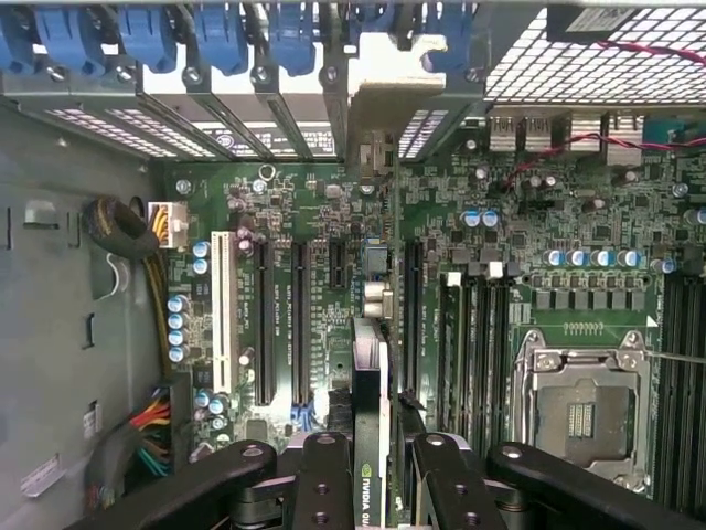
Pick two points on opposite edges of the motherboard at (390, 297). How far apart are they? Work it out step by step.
Actual span ≈ 28.1 cm
Edges: (168, 279), (679, 321)
Span in pixels = √((679 − 168)² + (321 − 279)²) = 513 px
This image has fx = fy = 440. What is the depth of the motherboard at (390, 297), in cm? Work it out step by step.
Distance from the camera = focal length × actual span / span in pixels = 440 × 28.1 / 513 = 24.1 cm
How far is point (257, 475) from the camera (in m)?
0.09
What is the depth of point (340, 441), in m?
0.11
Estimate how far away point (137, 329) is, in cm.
22.1
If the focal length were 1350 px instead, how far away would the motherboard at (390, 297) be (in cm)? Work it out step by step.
Distance from the camera = focal length × actual span / span in pixels = 1350 × 28.1 / 513 = 73.9 cm
